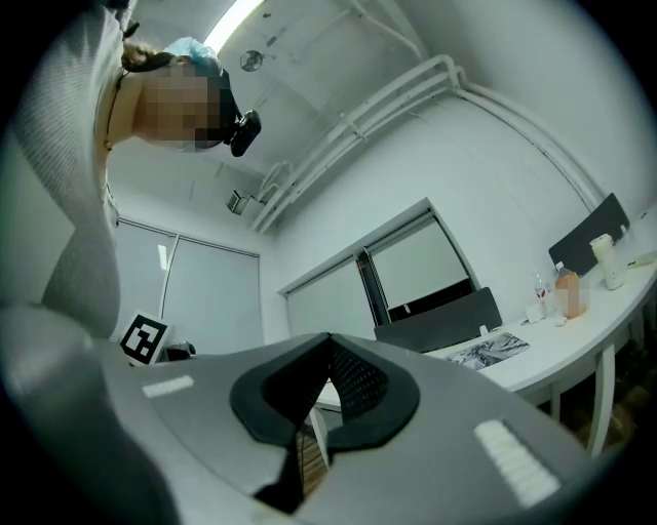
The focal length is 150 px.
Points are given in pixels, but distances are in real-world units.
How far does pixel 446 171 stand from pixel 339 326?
1664 millimetres

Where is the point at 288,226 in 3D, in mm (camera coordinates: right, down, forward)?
(-661, -503, 2272)

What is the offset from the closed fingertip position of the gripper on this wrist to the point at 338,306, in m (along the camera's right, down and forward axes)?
(0.065, 0.427, 1.437)

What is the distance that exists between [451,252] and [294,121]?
236.9 cm

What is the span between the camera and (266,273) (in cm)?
210.2

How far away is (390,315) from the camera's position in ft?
4.001

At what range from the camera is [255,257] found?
2.102 metres

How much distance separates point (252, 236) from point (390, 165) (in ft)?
6.741

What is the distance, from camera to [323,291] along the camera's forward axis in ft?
5.612

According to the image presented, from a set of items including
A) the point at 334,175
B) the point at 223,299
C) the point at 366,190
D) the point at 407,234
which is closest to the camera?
the point at 407,234

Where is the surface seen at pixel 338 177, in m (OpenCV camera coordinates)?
(0.069, -0.990, 1.757)

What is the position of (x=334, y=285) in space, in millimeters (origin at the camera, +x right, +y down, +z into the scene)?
(17, 282, 1634)

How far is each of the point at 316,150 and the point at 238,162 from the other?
58.69 inches

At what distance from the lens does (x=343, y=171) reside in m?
1.726

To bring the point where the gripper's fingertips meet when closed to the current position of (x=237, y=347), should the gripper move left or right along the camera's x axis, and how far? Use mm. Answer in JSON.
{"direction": "left", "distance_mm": 1061}

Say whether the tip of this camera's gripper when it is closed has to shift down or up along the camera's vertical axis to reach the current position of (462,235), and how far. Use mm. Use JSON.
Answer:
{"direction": "up", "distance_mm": 207}

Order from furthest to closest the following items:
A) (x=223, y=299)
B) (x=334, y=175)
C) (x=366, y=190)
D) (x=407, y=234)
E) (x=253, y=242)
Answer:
1. (x=253, y=242)
2. (x=334, y=175)
3. (x=223, y=299)
4. (x=366, y=190)
5. (x=407, y=234)

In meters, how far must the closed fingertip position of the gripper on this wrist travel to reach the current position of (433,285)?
1.227

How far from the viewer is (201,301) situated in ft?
4.525

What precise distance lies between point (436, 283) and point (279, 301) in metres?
1.872

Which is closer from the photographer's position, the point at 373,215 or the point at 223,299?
the point at 373,215

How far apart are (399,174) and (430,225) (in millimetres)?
519

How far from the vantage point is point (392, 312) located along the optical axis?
3.986 feet

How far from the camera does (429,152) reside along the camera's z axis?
1052mm

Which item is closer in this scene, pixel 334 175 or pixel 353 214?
pixel 353 214

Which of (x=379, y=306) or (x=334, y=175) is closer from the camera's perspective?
(x=379, y=306)

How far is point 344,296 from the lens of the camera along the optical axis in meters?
1.518
